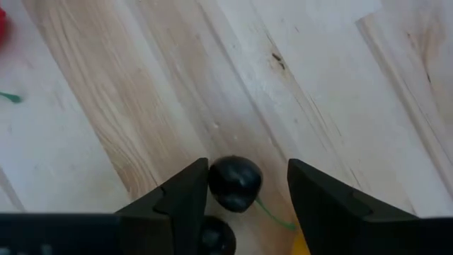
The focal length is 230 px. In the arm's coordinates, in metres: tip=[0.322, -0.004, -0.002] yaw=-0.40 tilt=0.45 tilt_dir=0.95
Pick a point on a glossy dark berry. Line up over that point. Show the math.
Glossy dark berry: pixel (234, 182)
Going straight down, the gripper lands at: (249, 166)
Gap right in the image ≈ -0.008 m
Gap up in the image ≈ -0.006 m
Image right, in the arm's axes = (cos(yaw), sin(yaw)) = (cos(-0.40), sin(-0.40)) = (0.921, -0.389)
Image up, in the arm's axes = (-sin(yaw), cos(yaw)) = (0.389, 0.921)
Move = gap right × image right + gap up × image up = -0.008 × (0.921, -0.389) + (-0.006) × (0.389, 0.921) = (-0.010, -0.002) m
Target = tip + move = (0.322, -0.004) + (-0.010, -0.002) = (0.312, -0.006) m
Distance to move = √((-0.010)² + (-0.002)²) = 0.010 m
Lined up already (within 0.02 m)? 0.010 < 0.02, so yes
